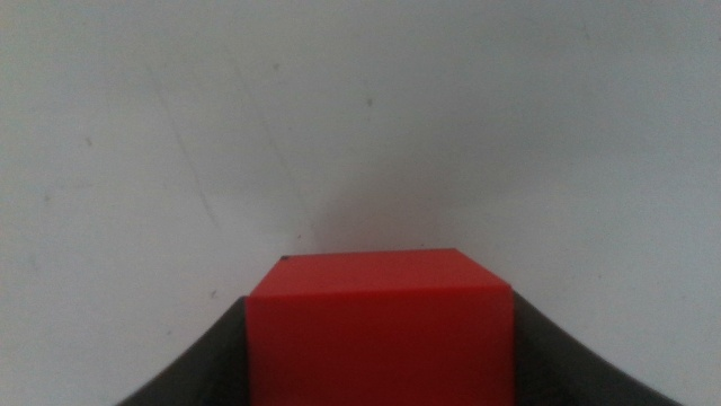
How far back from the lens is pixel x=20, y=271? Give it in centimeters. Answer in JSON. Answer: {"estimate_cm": 15.2}
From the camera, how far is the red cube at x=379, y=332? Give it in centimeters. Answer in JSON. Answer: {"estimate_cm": 10.3}
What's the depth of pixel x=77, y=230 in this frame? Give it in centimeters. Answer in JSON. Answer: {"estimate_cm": 15.3}
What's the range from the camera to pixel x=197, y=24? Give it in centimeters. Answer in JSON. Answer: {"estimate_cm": 15.9}
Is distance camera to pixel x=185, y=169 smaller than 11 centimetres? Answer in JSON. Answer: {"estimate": false}
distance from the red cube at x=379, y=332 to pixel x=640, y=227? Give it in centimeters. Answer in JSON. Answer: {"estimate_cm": 11.8}
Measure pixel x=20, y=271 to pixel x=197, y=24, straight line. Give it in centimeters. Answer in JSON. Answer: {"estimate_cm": 9.1}
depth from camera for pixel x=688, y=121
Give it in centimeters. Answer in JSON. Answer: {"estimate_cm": 17.7}
